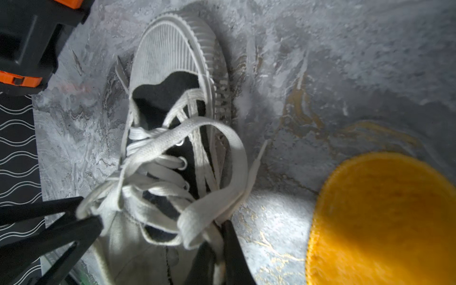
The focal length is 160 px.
1. Estimate the left/right move needed to align the gripper with the fluffy orange insole at pixel (383, 230). (in cm) Reply in plain English.
The off-center distance of the fluffy orange insole at pixel (383, 230) from the gripper centerline is 9 cm to the right.
